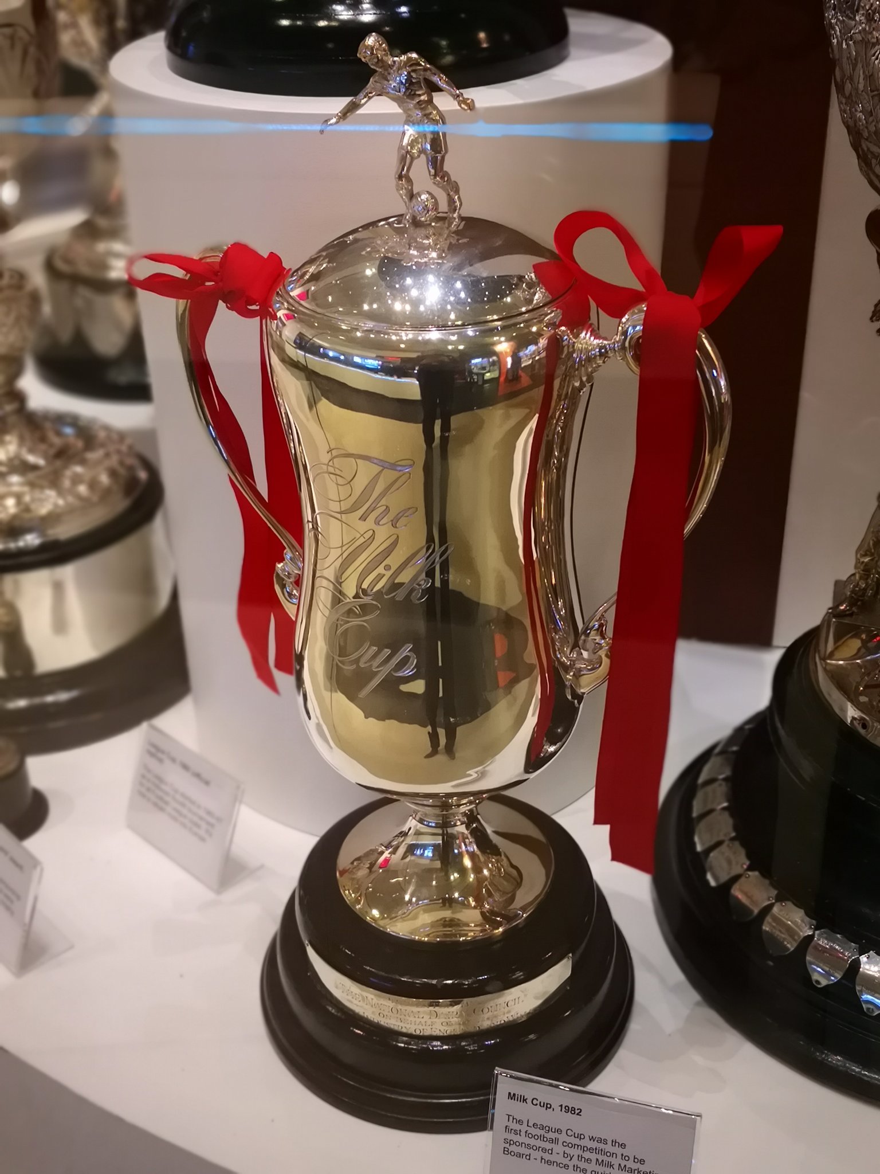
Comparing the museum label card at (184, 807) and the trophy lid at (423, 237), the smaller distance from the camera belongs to the trophy lid.
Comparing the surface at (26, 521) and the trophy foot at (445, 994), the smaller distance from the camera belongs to the trophy foot at (445, 994).
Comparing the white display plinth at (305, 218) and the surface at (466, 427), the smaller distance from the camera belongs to the surface at (466, 427).
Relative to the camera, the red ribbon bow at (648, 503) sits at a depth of 91 centimeters.
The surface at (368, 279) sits 87 centimeters from the camera.
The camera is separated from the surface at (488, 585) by 90 centimeters.
